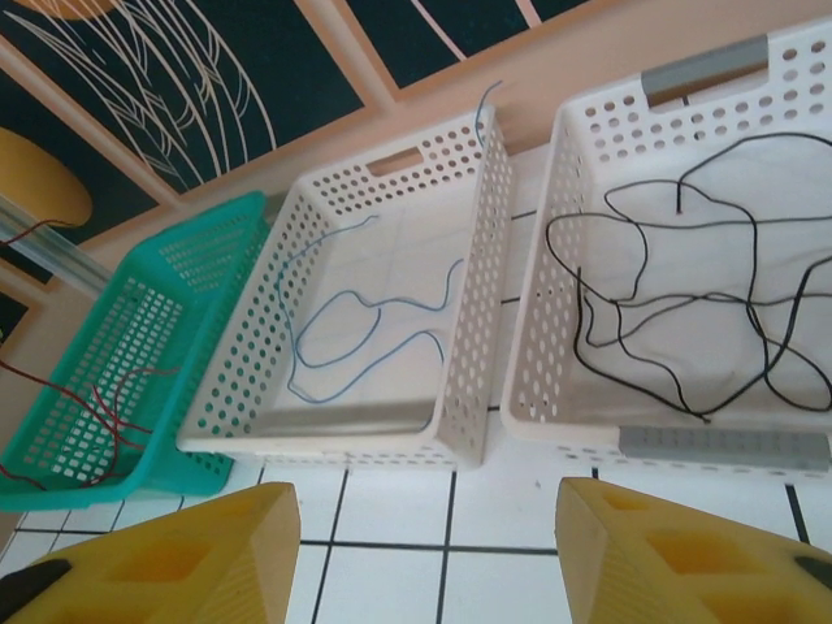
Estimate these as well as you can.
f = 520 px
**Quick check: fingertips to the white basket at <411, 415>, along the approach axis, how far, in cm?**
27.1 cm.

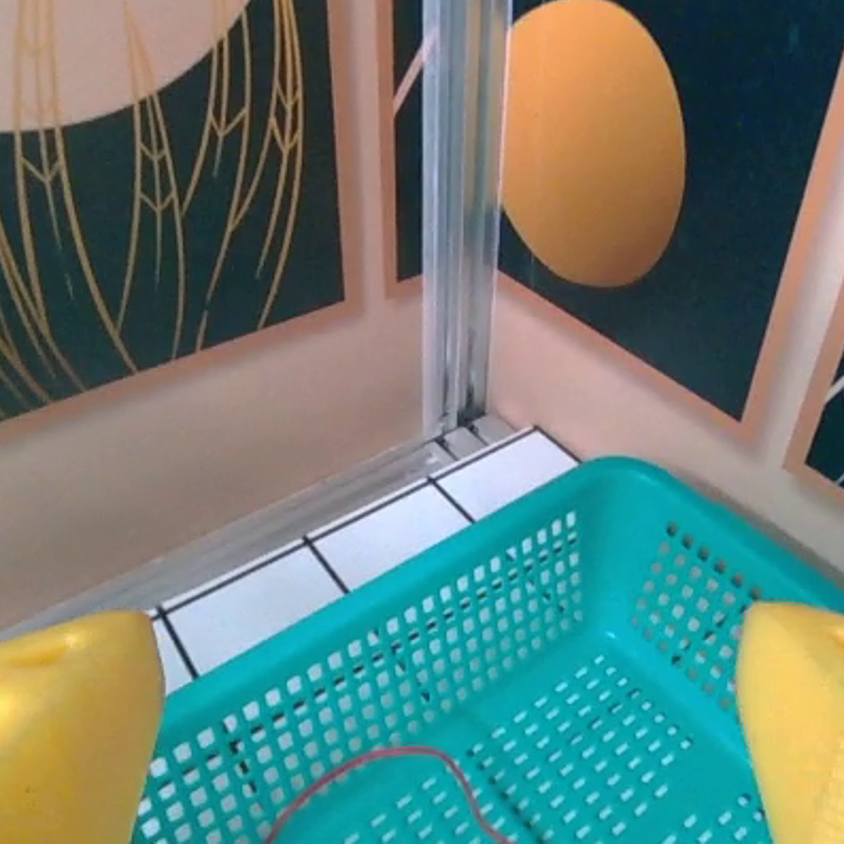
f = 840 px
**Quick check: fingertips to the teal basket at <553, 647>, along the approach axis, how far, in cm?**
28.3 cm.

